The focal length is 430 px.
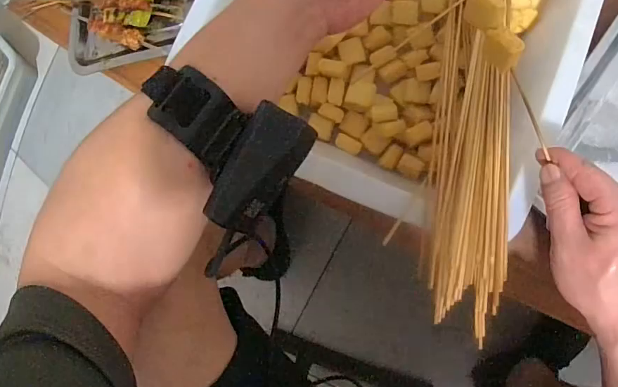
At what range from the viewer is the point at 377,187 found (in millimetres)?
320

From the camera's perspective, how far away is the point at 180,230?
0.242 m

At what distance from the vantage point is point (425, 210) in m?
0.314

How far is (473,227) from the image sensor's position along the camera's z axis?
302mm

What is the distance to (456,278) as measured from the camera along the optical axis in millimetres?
294

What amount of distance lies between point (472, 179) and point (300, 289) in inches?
19.91

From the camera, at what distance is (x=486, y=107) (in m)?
0.328

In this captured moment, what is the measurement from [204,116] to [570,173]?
230mm

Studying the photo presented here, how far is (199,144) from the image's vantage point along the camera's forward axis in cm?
23.5

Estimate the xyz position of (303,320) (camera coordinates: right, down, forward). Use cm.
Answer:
(-1.8, 22.7, 76.2)

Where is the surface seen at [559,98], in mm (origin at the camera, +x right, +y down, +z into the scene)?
(197, -78, 298)

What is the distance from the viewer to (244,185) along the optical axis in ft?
0.765

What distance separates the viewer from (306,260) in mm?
766

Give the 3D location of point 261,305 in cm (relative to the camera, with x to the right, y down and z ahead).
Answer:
(-9.3, 20.3, 77.8)
